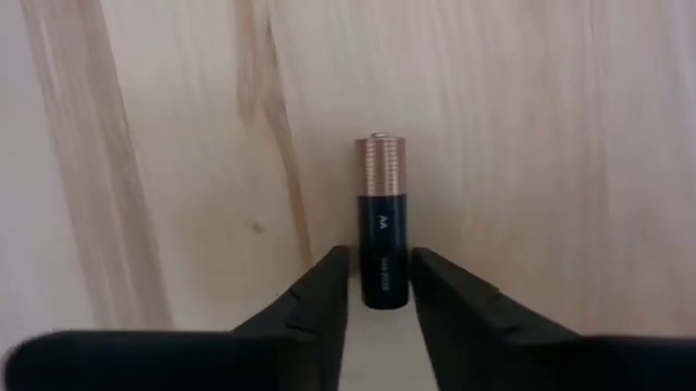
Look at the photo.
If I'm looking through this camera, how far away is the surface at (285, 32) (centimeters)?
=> About 9.7 centimeters.
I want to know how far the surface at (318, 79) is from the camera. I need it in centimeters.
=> About 9.9 centimeters.
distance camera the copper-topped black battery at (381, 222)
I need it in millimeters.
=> About 94 millimeters.
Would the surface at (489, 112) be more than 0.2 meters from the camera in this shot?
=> No.
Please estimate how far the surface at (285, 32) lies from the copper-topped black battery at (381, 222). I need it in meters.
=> About 0.059 meters.
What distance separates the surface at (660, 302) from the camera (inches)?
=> About 4.4 inches.
